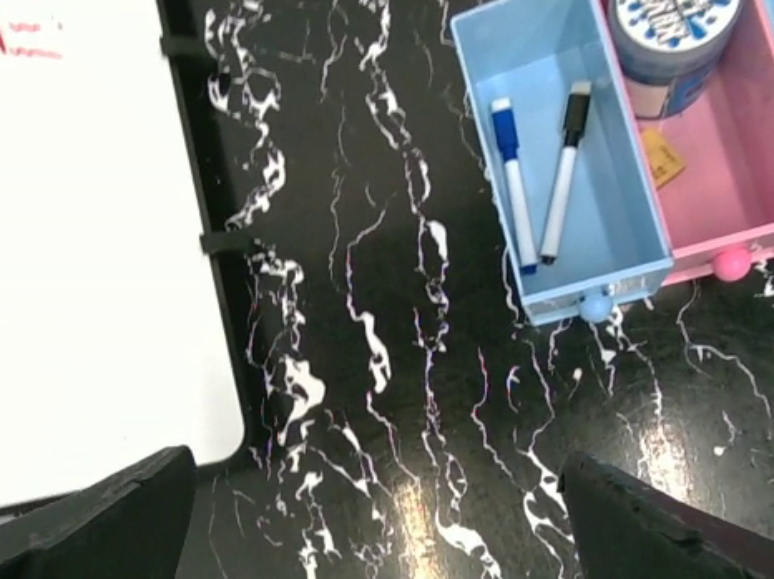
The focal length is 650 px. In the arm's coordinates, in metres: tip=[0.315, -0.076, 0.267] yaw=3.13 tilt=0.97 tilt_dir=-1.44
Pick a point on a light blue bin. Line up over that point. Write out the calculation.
Light blue bin: at (527, 45)
Spot straight below the gripper: (470, 446)
Gap right in the picture ≈ 0.037 m
Gap up in the picture ≈ 0.241 m
Picture right, in the arm's axes = (cos(yaw), sin(yaw)) = (cos(3.13), sin(3.13)) = (-1.000, 0.012)
Picture up, in the arm's axes = (-sin(yaw), cos(yaw)) = (-0.012, -1.000)
Move = gap right × picture right + gap up × picture up = 0.037 × (-1.000, 0.012) + 0.241 × (-0.012, -1.000) = (-0.040, -0.241) m
Target = tip + move = (0.315, -0.076) + (-0.040, -0.241) = (0.275, -0.317) m
Distance to move = √((-0.040)² + (-0.241)²) = 0.244 m
Lined up before moving (within 0.02 m)? 0.244 ≥ 0.02, so no
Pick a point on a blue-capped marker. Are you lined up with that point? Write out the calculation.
Blue-capped marker: at (505, 128)
Spot straight below the gripper: (470, 446)
Gap right in the picture ≈ 0.024 m
Gap up in the picture ≈ 0.194 m
Picture right, in the arm's axes = (cos(yaw), sin(yaw)) = (cos(3.13), sin(3.13)) = (-1.000, 0.012)
Picture up, in the arm's axes = (-sin(yaw), cos(yaw)) = (-0.012, -1.000)
Move = gap right × picture right + gap up × picture up = 0.024 × (-1.000, 0.012) + 0.194 × (-0.012, -1.000) = (-0.026, -0.194) m
Target = tip + move = (0.315, -0.076) + (-0.026, -0.194) = (0.289, -0.270) m
Distance to move = √((-0.026)² + (-0.194)²) = 0.196 m
Lined up (within 0.02 m)? 0.196 ≥ 0.02, so no
